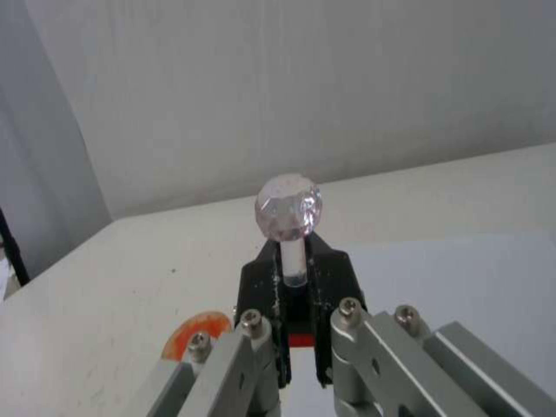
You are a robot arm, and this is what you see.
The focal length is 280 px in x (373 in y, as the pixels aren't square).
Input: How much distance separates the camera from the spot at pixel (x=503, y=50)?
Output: The camera is 13.7 inches from the spot at pixel (x=503, y=50).
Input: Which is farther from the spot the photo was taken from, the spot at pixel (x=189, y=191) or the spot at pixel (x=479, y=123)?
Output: I'd go with the spot at pixel (x=189, y=191).
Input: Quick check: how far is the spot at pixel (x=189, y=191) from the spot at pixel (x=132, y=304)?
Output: Roughly 10.7 inches.
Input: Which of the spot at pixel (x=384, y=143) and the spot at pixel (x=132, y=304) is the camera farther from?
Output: That would be the spot at pixel (x=384, y=143).
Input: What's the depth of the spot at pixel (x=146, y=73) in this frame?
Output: I'd say 21.0 inches.
